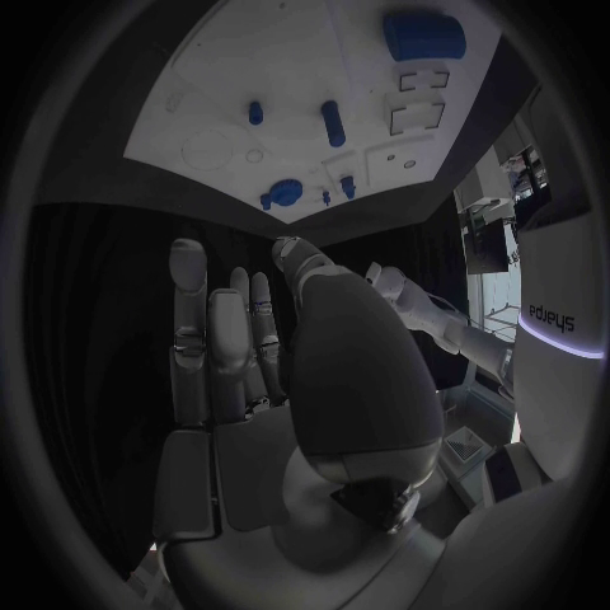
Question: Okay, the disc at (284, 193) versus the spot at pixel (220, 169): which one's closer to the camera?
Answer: the spot at pixel (220, 169)

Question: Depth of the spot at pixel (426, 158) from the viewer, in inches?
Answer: 8.4 in

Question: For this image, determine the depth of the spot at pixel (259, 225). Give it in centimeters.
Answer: 41.6 cm

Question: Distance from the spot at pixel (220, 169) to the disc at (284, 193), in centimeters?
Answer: 11.2 cm

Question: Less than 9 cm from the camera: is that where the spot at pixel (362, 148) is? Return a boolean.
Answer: false

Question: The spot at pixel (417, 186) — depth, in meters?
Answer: 0.324 m

